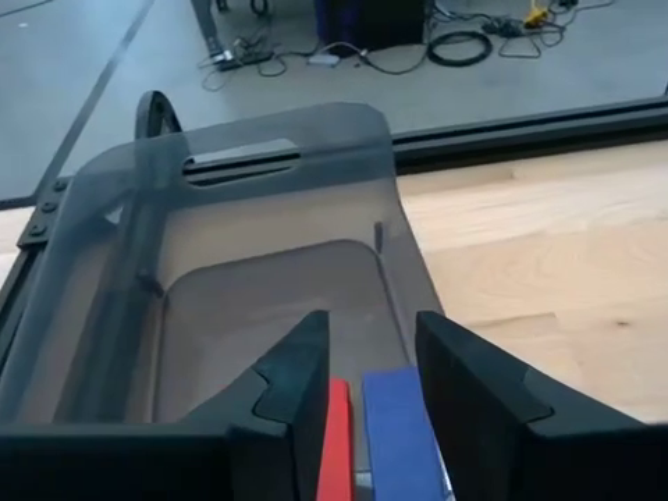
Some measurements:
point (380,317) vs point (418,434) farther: Point (380,317).
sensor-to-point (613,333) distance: 20.6cm.
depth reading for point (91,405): 19.2cm.
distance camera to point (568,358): 20.0cm.
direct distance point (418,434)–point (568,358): 9.1cm.
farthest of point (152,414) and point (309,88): Point (309,88).
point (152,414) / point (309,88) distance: 200.8cm.
